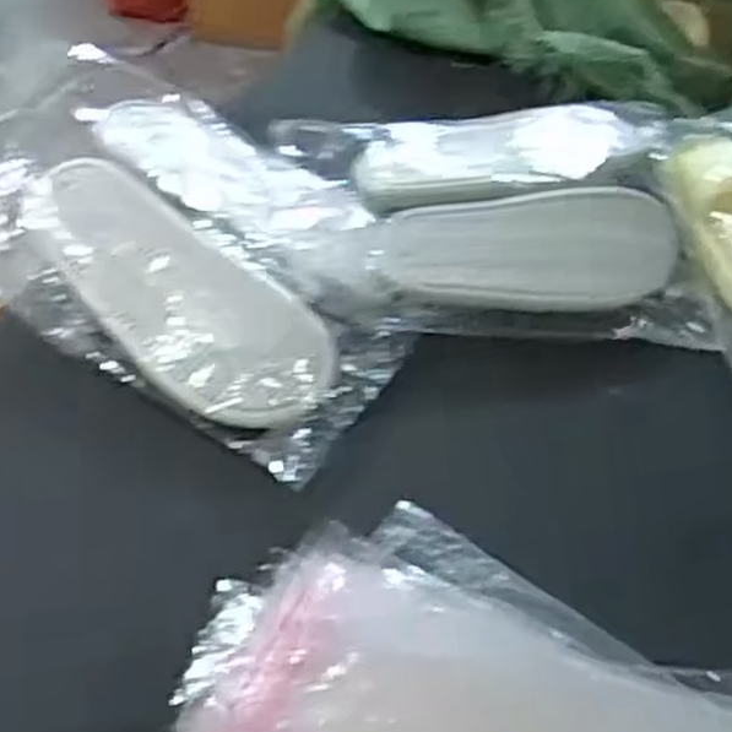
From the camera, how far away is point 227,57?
2223 mm

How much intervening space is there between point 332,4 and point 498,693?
86.6 centimetres

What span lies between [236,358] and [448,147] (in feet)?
0.928

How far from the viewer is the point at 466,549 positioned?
603 mm

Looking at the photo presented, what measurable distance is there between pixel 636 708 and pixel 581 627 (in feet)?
0.183

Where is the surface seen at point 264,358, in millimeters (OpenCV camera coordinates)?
(-75, -6, 721)

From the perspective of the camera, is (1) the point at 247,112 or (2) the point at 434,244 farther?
(1) the point at 247,112

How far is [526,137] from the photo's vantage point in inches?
33.78

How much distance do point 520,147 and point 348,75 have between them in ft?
1.229

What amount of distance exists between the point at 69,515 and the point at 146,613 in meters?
0.096

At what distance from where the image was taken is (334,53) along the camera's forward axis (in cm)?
115.4

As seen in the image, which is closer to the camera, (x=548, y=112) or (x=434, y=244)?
(x=434, y=244)

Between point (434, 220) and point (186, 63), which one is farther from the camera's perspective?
point (186, 63)

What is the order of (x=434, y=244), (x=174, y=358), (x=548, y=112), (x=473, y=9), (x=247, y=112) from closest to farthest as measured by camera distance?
(x=174, y=358) < (x=434, y=244) < (x=548, y=112) < (x=473, y=9) < (x=247, y=112)

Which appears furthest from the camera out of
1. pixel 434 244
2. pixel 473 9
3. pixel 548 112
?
pixel 473 9

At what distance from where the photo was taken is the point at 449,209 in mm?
826

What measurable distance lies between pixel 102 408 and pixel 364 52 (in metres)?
0.588

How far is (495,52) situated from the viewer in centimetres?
106.3

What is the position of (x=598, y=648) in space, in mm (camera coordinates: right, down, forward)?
(139, 168, 568)

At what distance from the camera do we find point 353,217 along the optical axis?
2.700 feet

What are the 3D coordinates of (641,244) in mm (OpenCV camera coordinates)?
(239, -105, 802)

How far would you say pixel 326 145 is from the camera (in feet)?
2.828

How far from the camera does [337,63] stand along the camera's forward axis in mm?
1156
